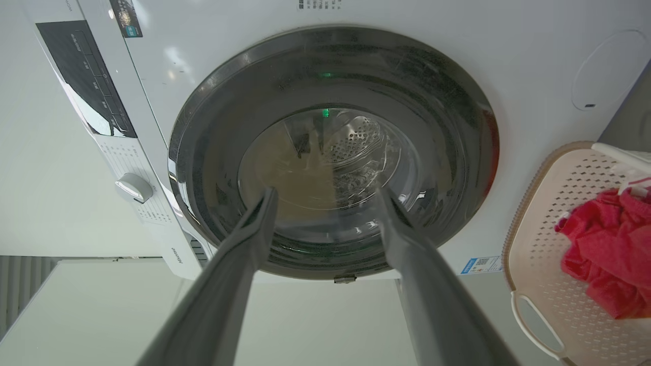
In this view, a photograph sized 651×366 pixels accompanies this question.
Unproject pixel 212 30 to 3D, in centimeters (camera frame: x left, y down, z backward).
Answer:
(13.0, -17.6, -29.1)

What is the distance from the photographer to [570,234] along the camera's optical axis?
0.441 metres

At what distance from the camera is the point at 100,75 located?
333 millimetres

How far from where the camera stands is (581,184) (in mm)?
402

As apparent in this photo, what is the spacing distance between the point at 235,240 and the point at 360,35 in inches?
10.23

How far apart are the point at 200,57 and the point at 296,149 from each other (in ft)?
0.623

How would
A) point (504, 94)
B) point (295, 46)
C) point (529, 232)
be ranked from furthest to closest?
point (529, 232) > point (504, 94) > point (295, 46)

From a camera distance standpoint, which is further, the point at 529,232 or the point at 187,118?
the point at 529,232

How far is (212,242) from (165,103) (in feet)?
0.832

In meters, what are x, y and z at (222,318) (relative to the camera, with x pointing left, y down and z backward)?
(0.027, 0.037, -0.067)

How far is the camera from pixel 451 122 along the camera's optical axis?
332 mm

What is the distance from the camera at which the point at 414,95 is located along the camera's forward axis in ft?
1.000

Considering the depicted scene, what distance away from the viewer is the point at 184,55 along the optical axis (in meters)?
0.306

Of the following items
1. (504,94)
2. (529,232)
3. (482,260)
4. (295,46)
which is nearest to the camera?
(295,46)

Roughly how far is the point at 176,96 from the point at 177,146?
71 millimetres

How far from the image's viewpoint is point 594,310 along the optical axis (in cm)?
41.2

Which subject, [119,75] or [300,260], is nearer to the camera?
[119,75]

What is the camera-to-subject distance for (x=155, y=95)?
34.1cm

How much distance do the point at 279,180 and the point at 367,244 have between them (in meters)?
0.225

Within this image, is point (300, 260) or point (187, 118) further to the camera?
point (300, 260)

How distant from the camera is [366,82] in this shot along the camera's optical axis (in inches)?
11.51

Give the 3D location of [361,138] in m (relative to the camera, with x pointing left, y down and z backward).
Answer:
(-0.061, -0.068, -0.413)

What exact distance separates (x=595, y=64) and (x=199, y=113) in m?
0.550
